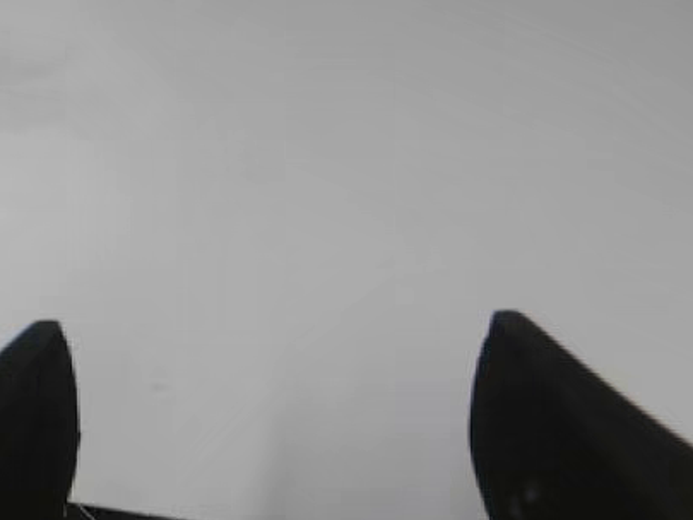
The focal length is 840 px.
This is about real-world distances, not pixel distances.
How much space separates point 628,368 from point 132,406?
171 mm

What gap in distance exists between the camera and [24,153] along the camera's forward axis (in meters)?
0.283

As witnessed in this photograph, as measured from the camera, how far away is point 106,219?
28.4 cm

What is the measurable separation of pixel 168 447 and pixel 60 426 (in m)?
0.174

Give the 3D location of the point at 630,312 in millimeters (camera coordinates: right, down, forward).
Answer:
(100, 18, 308)

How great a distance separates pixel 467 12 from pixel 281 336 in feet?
0.455

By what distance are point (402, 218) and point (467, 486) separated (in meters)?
0.093

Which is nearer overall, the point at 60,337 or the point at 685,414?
the point at 60,337

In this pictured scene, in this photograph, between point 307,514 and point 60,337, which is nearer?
point 60,337

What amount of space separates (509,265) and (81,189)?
0.153 m

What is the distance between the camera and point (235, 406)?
283 mm

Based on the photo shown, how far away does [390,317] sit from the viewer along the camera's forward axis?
0.967ft

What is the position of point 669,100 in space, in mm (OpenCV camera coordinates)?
(120, -60, 321)

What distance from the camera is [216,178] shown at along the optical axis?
292 millimetres

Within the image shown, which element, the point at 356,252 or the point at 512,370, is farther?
the point at 356,252

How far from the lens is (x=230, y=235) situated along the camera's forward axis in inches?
11.41

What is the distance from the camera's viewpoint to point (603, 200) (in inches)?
12.27

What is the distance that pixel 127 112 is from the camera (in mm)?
290

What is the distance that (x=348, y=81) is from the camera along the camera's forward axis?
303mm

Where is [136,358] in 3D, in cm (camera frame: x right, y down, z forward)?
(-7.0, 3.3, 28.0)

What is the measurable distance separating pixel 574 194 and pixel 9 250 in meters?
0.200
